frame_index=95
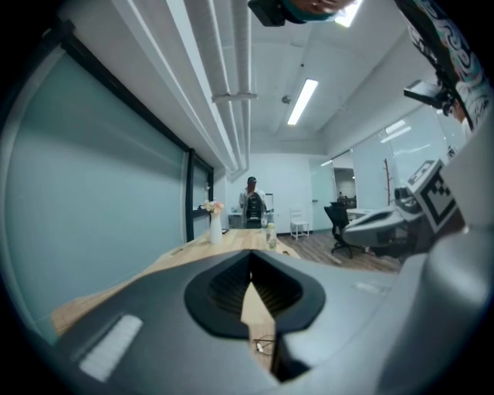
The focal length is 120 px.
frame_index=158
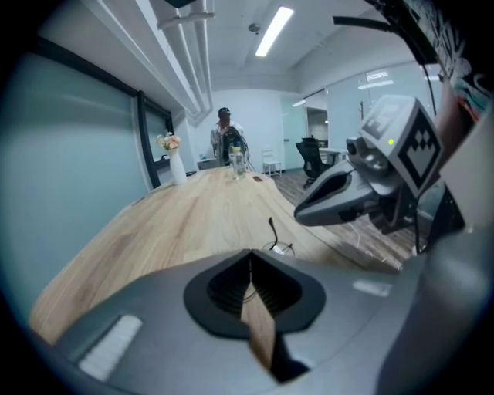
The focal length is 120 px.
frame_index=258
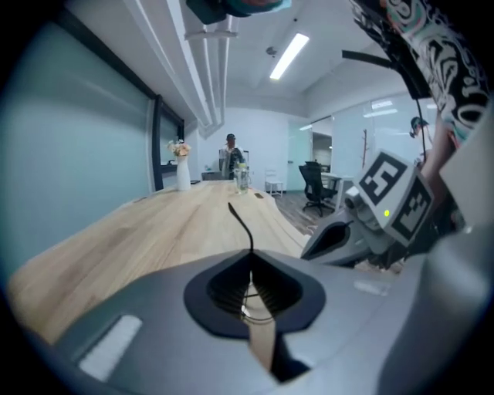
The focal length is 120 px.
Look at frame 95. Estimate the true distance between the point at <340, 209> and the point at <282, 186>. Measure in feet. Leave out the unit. 6.1
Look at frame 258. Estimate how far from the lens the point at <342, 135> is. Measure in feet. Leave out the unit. 7.5
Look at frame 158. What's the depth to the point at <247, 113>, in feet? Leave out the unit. 9.1
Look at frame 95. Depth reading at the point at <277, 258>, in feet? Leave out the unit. 0.3
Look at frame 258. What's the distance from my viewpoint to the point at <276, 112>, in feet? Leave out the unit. 10.0
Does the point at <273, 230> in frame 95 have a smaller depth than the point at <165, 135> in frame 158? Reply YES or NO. YES
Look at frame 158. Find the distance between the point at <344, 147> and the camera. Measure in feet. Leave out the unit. 7.2
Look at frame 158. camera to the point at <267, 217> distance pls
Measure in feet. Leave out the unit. 0.9
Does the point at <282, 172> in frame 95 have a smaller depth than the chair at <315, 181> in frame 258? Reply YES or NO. NO
